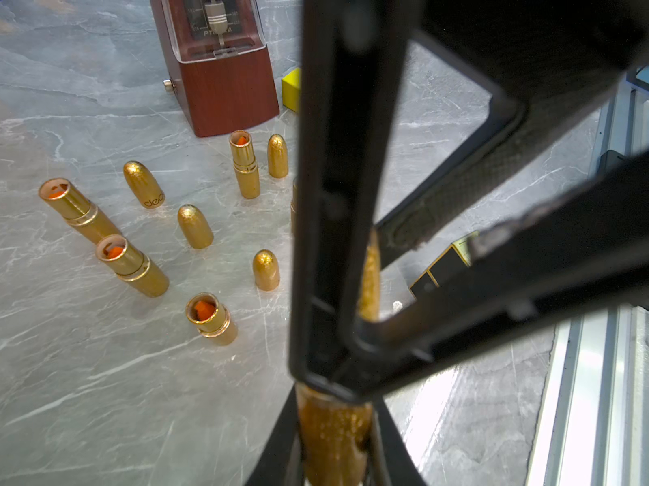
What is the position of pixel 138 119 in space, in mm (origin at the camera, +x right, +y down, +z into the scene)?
(-188, -118, 283)

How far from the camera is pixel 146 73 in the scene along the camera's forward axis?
0.315m

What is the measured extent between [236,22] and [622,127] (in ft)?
1.737

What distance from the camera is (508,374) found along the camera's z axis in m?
0.207

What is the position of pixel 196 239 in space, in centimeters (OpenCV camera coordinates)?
(-9.9, -0.3, 21.8)

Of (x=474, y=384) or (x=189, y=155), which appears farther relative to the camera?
(x=189, y=155)

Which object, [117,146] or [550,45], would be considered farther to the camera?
[117,146]

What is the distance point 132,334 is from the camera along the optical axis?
0.194 meters

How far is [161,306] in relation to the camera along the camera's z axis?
0.204 metres

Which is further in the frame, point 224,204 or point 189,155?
point 189,155

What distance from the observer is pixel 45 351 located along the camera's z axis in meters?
0.185

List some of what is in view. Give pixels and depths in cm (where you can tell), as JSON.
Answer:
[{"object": "yellow block", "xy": [292, 88]}, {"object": "gold glitter lipstick", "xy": [334, 438], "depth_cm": 6.6}, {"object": "wooden metronome", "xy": [216, 62], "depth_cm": 23.6}]

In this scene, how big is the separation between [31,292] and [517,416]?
35.6 cm

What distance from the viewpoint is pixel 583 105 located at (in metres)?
0.061

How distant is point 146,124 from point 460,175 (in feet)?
1.036

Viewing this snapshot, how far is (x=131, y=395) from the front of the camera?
179 millimetres

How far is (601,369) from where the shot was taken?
217 millimetres

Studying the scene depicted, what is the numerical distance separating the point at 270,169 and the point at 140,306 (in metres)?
0.149
